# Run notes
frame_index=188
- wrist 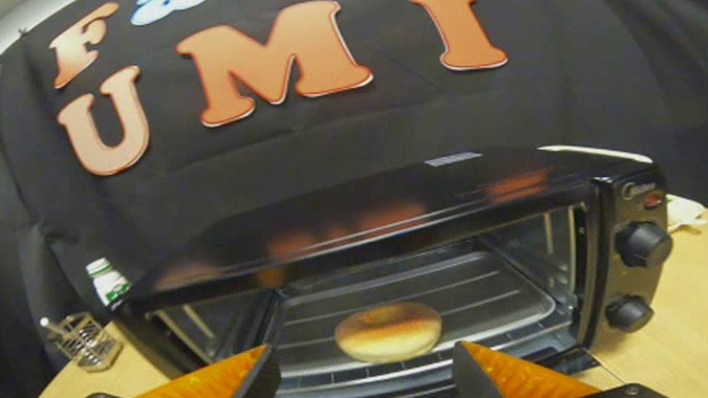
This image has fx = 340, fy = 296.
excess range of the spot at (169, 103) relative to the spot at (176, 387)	657 mm.
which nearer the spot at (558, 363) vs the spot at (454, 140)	The spot at (558, 363).
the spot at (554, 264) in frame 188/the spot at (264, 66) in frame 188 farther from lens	The spot at (264, 66) in frame 188.
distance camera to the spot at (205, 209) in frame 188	822 mm.
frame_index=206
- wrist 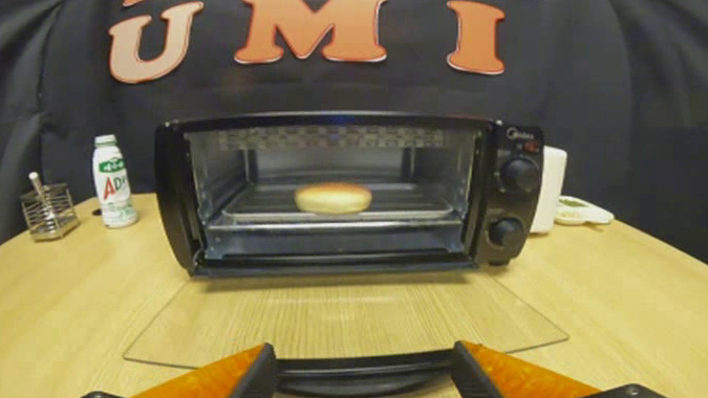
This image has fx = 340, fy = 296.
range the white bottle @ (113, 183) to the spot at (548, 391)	650 mm.
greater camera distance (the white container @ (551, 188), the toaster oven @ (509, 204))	The white container.
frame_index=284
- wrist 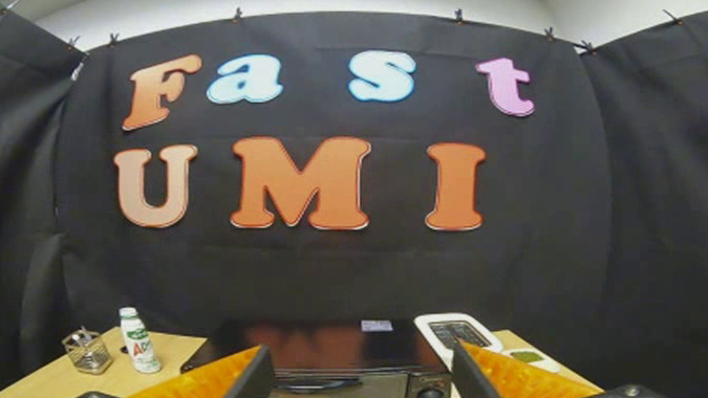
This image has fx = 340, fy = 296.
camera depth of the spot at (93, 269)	961 mm.
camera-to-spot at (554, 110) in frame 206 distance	873 mm.
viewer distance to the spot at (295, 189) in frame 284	981 mm.
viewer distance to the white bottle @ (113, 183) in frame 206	496 mm.
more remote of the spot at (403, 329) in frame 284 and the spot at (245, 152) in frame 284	The spot at (245, 152) in frame 284.
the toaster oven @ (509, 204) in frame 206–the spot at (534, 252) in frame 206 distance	155 mm.
